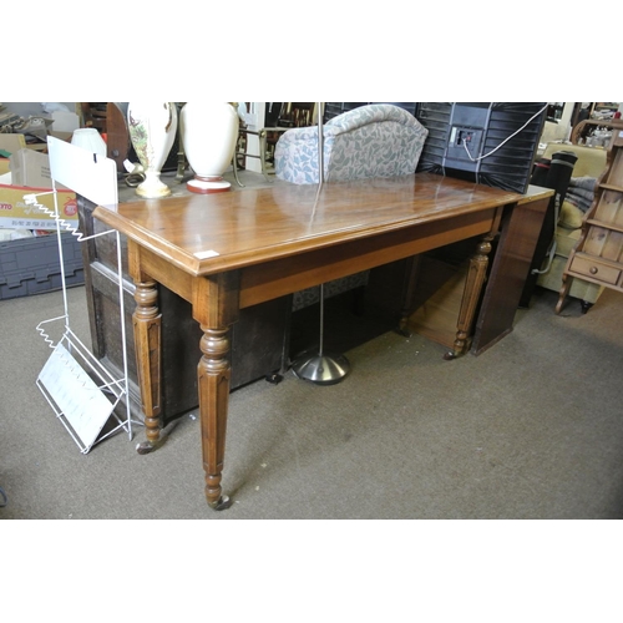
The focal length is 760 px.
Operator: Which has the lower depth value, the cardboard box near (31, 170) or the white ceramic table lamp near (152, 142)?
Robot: white ceramic table lamp
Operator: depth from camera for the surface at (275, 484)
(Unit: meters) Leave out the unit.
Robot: 2.531
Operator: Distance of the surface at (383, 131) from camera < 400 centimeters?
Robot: Yes
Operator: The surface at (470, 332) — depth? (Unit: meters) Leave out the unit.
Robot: 3.419
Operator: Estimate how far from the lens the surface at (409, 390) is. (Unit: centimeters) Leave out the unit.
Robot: 308.0
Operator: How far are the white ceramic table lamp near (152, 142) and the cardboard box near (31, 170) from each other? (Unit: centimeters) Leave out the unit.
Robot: 145.8
